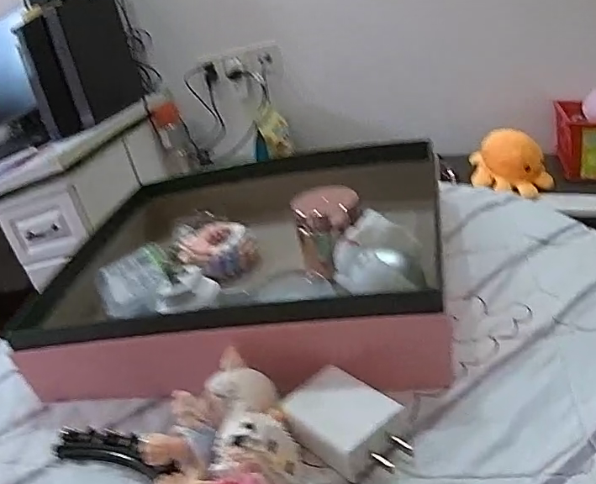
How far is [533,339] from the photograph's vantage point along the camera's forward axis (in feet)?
0.874

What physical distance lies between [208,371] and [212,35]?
1371mm

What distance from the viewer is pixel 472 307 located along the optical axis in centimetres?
30.3

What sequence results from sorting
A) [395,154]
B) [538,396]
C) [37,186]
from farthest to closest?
[37,186] > [395,154] > [538,396]

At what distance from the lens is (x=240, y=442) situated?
20.4 cm

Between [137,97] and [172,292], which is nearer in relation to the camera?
[172,292]

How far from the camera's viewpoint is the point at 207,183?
1.602 feet

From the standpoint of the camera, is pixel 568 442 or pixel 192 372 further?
pixel 192 372

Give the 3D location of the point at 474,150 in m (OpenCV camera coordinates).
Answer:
(0.486, -0.278, 1.405)

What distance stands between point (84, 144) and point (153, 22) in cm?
50.5

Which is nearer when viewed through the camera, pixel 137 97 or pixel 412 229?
pixel 412 229

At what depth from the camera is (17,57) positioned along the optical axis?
4.653ft

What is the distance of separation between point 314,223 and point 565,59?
1.221 metres

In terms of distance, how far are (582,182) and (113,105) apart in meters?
1.232

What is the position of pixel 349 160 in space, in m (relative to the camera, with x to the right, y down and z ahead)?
(0.043, -0.072, 0.453)

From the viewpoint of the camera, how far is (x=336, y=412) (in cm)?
22.8

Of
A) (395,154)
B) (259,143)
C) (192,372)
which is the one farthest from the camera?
(259,143)

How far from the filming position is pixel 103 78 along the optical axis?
52.22 inches

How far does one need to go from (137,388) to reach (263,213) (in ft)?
0.750

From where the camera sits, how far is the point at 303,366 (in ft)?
0.859

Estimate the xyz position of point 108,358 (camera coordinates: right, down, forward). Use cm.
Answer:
(-11.4, 6.4, 29.0)

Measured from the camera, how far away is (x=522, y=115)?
4.335 ft

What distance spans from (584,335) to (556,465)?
9.5 cm
